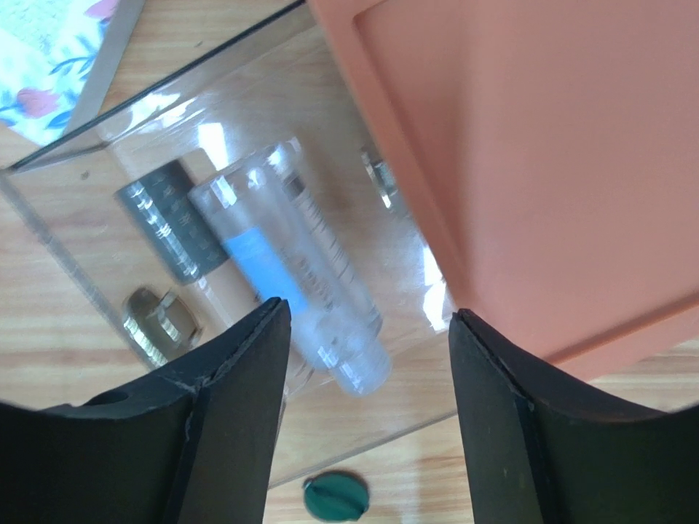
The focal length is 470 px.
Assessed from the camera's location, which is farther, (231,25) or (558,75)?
(231,25)

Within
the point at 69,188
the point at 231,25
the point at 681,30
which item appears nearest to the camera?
the point at 681,30

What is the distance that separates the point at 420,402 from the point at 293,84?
0.242m

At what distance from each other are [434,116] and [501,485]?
0.103m

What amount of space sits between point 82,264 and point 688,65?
0.338m

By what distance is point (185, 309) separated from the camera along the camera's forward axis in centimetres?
20.8

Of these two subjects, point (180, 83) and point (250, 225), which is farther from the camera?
point (180, 83)

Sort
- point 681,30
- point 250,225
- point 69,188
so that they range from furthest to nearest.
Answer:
1. point 69,188
2. point 250,225
3. point 681,30

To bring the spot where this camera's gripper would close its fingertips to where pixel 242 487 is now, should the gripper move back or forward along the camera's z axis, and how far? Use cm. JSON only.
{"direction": "back", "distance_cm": 4.8}

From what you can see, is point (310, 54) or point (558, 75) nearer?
point (558, 75)

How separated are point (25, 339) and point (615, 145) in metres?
0.378

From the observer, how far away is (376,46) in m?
0.135

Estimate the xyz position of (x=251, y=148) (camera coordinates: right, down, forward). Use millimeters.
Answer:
(-59, -69, 288)

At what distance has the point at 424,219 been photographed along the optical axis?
14.9 cm

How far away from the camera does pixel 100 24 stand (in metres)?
0.240

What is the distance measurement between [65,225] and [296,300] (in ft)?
0.658

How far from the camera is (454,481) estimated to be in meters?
0.384

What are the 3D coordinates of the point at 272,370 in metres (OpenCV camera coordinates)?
(-0.021, 0.030, 0.130)

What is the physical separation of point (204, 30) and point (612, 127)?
22.3cm

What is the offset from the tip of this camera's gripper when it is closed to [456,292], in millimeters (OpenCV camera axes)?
(30, -6, 8)

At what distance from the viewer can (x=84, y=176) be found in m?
0.296

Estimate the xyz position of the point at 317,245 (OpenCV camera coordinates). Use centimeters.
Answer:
(-1.3, -0.7, 19.2)

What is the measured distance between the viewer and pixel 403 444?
1.213ft

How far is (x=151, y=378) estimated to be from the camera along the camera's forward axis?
8.8 cm

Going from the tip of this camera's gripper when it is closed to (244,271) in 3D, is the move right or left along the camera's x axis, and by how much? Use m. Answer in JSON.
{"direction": "left", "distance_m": 0.049}

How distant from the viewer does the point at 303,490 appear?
15.12 inches

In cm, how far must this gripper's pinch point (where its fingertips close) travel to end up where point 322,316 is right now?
5.3
